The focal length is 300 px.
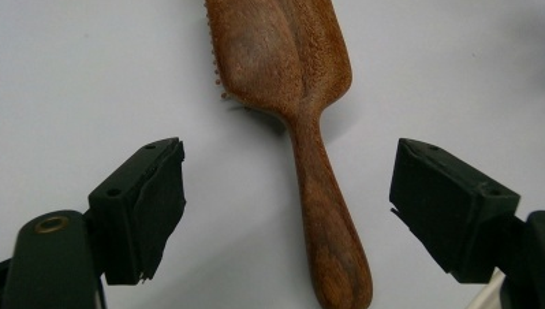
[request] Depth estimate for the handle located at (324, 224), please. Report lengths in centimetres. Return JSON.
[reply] {"result_cm": 15}
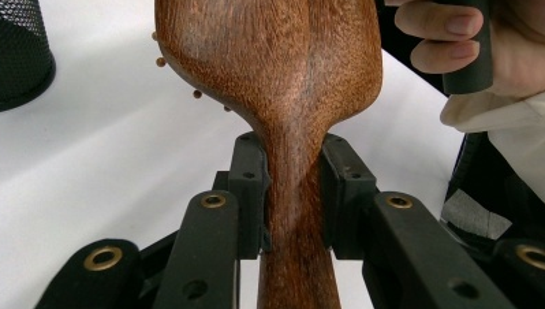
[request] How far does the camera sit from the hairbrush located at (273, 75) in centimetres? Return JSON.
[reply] {"result_cm": 8}
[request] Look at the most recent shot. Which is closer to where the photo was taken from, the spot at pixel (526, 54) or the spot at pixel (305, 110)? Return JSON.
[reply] {"result": "spot at pixel (305, 110)"}
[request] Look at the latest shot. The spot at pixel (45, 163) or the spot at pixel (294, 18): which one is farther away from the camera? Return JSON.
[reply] {"result": "spot at pixel (45, 163)"}
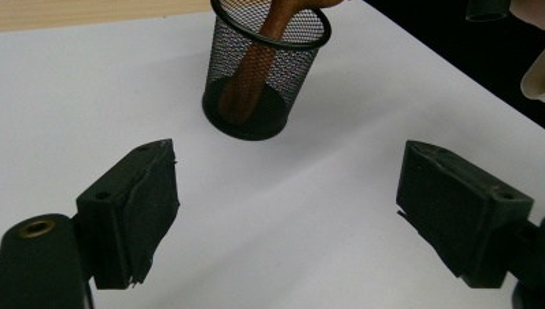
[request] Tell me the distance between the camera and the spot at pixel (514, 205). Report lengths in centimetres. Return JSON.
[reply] {"result_cm": 7}
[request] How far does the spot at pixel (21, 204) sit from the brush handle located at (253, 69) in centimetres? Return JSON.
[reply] {"result_cm": 17}
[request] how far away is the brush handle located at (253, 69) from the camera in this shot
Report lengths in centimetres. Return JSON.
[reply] {"result_cm": 21}
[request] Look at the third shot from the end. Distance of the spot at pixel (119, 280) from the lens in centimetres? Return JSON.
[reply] {"result_cm": 7}
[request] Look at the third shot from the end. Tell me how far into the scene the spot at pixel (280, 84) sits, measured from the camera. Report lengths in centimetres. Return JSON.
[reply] {"result_cm": 16}
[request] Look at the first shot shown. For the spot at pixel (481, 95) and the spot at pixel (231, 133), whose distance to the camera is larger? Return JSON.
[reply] {"result": "spot at pixel (481, 95)"}
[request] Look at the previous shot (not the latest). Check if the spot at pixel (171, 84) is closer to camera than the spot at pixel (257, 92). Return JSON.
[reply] {"result": false}
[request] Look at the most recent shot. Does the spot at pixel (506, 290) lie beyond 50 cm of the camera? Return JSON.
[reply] {"result": false}
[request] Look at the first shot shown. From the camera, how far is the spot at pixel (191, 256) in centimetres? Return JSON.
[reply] {"result_cm": 15}
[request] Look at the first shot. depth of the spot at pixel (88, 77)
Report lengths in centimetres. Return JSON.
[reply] {"result_cm": 18}
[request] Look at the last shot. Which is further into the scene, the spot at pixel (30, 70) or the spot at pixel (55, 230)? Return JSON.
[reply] {"result": "spot at pixel (30, 70)"}
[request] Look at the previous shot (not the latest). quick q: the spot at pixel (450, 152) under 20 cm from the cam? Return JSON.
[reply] {"result": false}
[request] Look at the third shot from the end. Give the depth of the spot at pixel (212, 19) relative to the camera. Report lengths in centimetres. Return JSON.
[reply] {"result_cm": 18}
